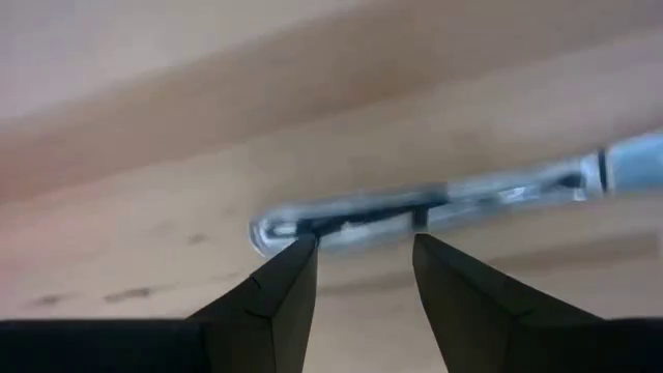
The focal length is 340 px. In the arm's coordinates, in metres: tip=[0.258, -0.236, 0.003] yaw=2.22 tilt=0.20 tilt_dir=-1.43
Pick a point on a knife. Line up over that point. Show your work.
Knife: pixel (435, 207)
Spot straight below the gripper: (368, 239)
Error right in the image ≈ 0.022 m
Error up in the image ≈ 0.012 m
Image right, in the arm's axes = (cos(yaw), sin(yaw)) = (cos(2.22), sin(2.22)) = (-0.605, 0.797)
Image up, in the arm's axes = (-sin(yaw), cos(yaw)) = (-0.797, -0.605)
Move = error right · image right + error up · image up = 0.022 · (-0.605, 0.797) + 0.012 · (-0.797, -0.605) = (-0.023, 0.010) m
Goal = tip + move = (0.258, -0.236) + (-0.023, 0.010) = (0.235, -0.226) m
Length of the move = √((-0.023)² + 0.010²) = 0.025 m
Lined up already (within 0.02 m)? 0.025 ≥ 0.02, so no
